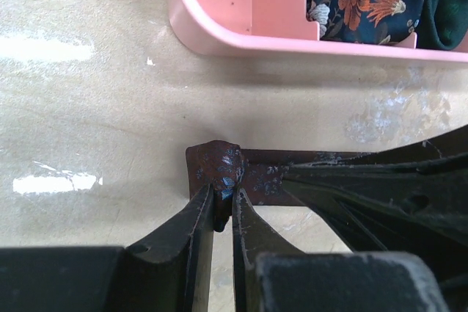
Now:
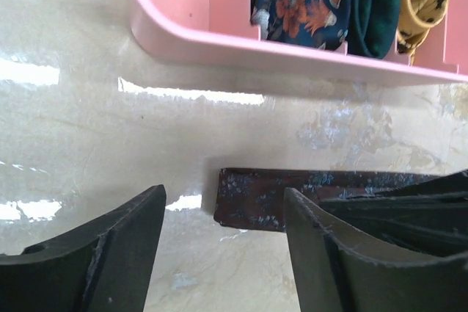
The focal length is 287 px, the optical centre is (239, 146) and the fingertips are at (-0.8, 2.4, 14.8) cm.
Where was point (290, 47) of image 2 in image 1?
[353, 45]
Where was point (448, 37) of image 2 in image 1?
out of view
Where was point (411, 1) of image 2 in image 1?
out of view
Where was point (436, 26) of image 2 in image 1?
out of view
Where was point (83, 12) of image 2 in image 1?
[120, 7]
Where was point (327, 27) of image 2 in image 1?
[394, 15]
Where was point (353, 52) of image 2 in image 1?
[423, 45]
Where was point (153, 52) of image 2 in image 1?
[196, 50]
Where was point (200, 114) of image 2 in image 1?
[243, 111]
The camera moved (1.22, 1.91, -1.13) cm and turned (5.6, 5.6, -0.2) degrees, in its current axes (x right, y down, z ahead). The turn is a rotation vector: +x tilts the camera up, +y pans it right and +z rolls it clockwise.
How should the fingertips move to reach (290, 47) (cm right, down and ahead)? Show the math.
In image 1: (353, 45)
Lens distortion: small
With the camera's turn undone = (353, 45) rotated by (-5.6, -5.6, 0.2) degrees = (319, 79)
Disparity in y = 79 - 47 = 32 px
Pixels from centre = 79 - 146 = -67 px
Depth = (focal length * move down - pixels from centre * move ahead) / disparity = (287 * 1.91 - (-67) * (-1.13)) / 32 = (548.17 - 75.71) / 32 = 472.46 / 32 = 14.8 cm
Right of the camera = (x - centre x) * depth / focal length = (290 - 239) * 14.8 / 287 = 2.6 cm
Down from the camera = (y - centre y) * depth / focal length = (47 - 146) * 14.8 / 287 = -5.1 cm
From the fingertips = (right, down, depth) - fingertips = (2.6, -5.1, 14.8) - (-0.8, 2.4, 14.8) = (3.4, -7.5, 0.0) cm
Between the fingers? no
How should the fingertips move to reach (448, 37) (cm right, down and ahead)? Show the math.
In image 1: out of view, so can't triangulate
Estimated depth ≈ 24.4 cm
Right of the camera ≈ 18.0 cm
Down from the camera ≈ -9.4 cm
From the fingertips = (right, down, depth) - fingertips = (18.0, -9.4, 24.4) - (-0.8, 2.4, 14.8) = (18.8, -11.8, 9.6) cm
Between the fingers? no
